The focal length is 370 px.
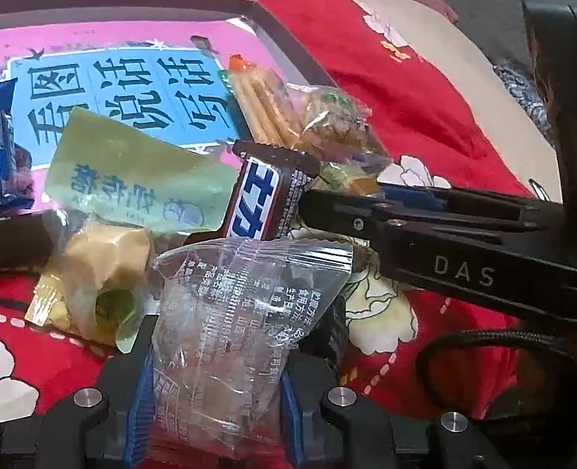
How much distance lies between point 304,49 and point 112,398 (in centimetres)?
30.7

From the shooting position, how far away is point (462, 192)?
18.4 cm

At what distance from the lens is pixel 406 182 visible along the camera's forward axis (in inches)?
11.24

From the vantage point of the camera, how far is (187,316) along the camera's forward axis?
0.087 meters

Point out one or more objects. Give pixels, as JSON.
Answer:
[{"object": "clear-wrapped snack", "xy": [239, 324]}]

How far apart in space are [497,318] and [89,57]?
14.51 inches

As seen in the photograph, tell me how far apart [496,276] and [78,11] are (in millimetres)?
337

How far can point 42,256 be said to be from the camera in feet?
0.456

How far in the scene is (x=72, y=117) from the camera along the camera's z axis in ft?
0.400

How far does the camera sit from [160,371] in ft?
0.292

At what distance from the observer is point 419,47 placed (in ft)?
2.048

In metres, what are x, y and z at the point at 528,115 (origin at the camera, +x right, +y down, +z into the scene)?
(0.743, -0.343, 0.922)

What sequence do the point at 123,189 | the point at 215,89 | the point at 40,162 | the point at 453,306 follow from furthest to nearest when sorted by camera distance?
the point at 215,89 > the point at 453,306 > the point at 40,162 > the point at 123,189

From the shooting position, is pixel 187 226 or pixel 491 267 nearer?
pixel 491 267

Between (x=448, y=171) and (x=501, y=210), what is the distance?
194 millimetres

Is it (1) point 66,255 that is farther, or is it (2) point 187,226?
(2) point 187,226

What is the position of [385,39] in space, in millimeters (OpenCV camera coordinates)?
(155, -285, 491)

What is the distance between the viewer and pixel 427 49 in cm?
65.4
